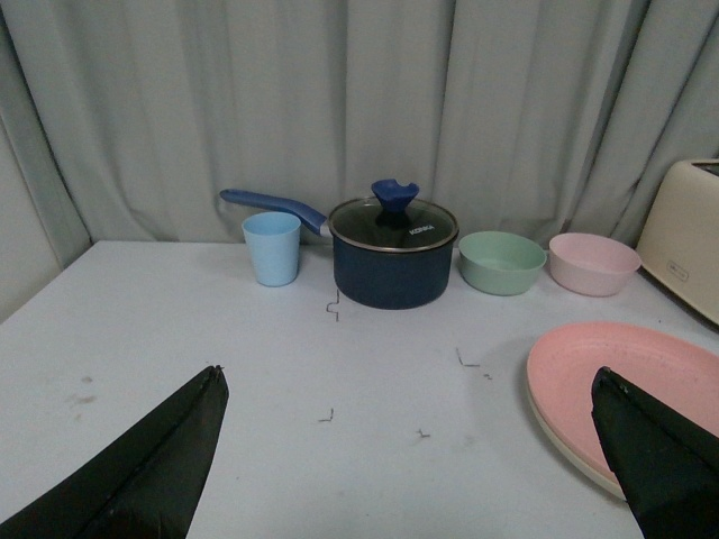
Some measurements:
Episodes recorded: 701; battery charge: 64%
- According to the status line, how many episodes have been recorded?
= 701 episodes
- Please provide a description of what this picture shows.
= The picture shows an open black gripper over a white table holding a blue cup, a dark blue pot, a green bowl, a pink bowl, stacked plates and a cream toaster, with grey curtains behind.
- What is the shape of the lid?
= The lid is round.
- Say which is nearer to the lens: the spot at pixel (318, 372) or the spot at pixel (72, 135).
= spot at pixel (318, 372)
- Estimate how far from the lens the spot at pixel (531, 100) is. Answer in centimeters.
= 58.2
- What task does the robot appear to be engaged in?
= The robot appears to be preparing to handle kitchenware, with its open gripper holding nothing.
